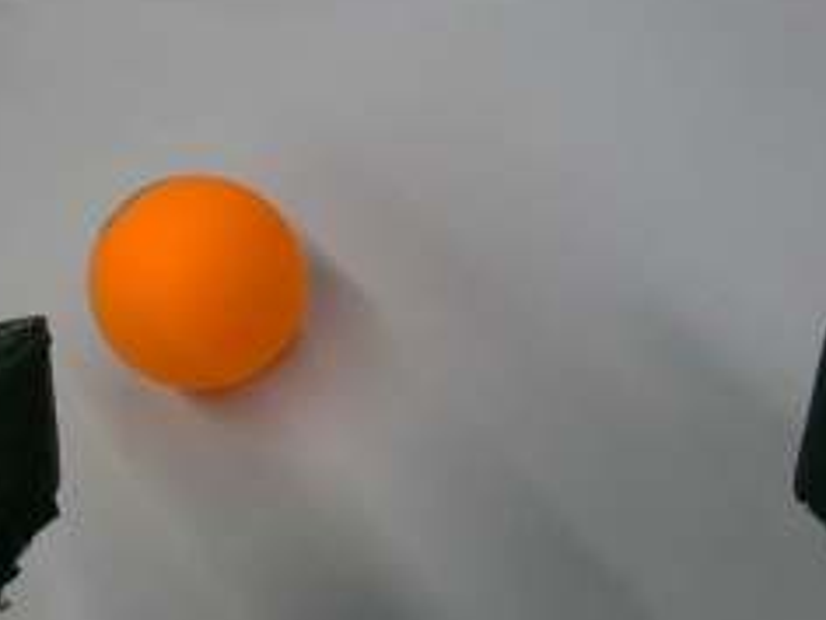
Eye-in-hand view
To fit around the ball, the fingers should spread 38 mm.
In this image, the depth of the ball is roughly 127 mm.
